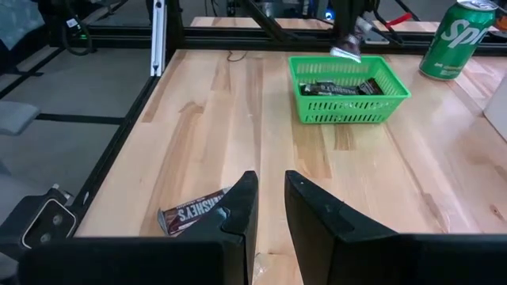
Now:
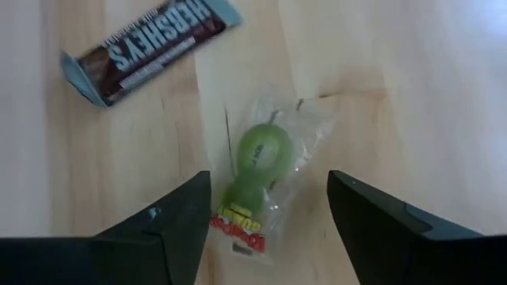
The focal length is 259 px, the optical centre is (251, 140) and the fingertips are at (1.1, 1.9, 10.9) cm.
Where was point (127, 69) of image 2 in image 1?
[184, 221]
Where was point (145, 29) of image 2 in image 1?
[196, 205]
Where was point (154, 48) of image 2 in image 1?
[198, 214]
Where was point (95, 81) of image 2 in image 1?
[168, 223]
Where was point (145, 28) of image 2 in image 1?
[197, 204]
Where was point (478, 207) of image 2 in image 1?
out of view
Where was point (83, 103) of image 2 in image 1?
[160, 231]
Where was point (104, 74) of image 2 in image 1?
[173, 221]
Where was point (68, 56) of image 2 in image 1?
[160, 210]
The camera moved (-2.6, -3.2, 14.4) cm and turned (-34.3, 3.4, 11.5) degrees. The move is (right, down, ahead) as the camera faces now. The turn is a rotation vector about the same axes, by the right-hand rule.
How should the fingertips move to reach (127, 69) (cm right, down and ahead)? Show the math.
Same point in image 1: (184, 221)
Lens distortion: small
Corrected for the turn = (184, 221) rotated by (34.3, -3.4, -11.5) degrees = (170, 76)
Shift in x = 170 - 127 = 43 px
Pixels from centre = 170 - 251 = -81 px
Depth = (focal length * move right - pixels from centre * move ahead) / shift = (259 * (-2.6) - (-81) * 14.4) / 43 = (-673.4 - (-1166.4)) / 43 = 493 / 43 = 11.5 cm
Right of the camera = (x - centre x) * depth / focal length = (127 - 251) * 11.5 / 259 = -5.5 cm
Down from the camera = (y - centre y) * depth / focal length = (69 - 140) * 11.5 / 259 = -3.2 cm
Offset = (right, down, depth) - fingertips = (-5.5, -3.2, 11.5) - (1.1, 1.9, 10.9) = (-6.6, -5.1, 0.6) cm
Between the fingers? no
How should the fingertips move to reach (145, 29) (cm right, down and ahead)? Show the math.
Same point in image 1: (196, 205)
Lens distortion: small
Corrected for the turn = (196, 205) rotated by (34.3, -3.4, -11.5) degrees = (176, 58)
Shift in x = 176 - 145 = 31 px
Pixels from centre = 176 - 251 = -75 px
Depth = (focal length * move right - pixels from centre * move ahead) / shift = (259 * (-2.6) - (-75) * 14.4) / 31 = (-673.4 - (-1080)) / 31 = 406.6 / 31 = 13.1 cm
Right of the camera = (x - centre x) * depth / focal length = (145 - 251) * 13.1 / 259 = -5.4 cm
Down from the camera = (y - centre y) * depth / focal length = (29 - 140) * 13.1 / 259 = -5.6 cm
Offset = (right, down, depth) - fingertips = (-5.4, -5.6, 13.1) - (1.1, 1.9, 10.9) = (-6.5, -7.5, 2.2) cm
Between the fingers? no
